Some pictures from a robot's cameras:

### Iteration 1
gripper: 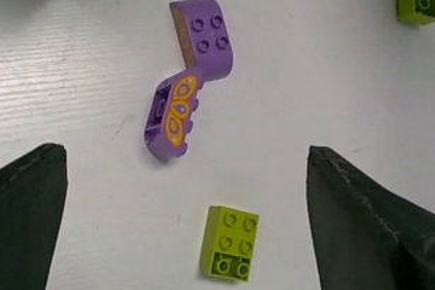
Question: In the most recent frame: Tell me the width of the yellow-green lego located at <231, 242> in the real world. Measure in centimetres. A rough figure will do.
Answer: 4 centimeters.


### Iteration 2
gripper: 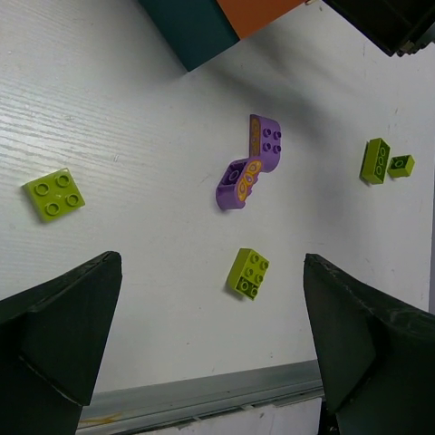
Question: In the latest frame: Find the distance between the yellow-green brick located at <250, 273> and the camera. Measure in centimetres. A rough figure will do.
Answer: 38 centimeters.

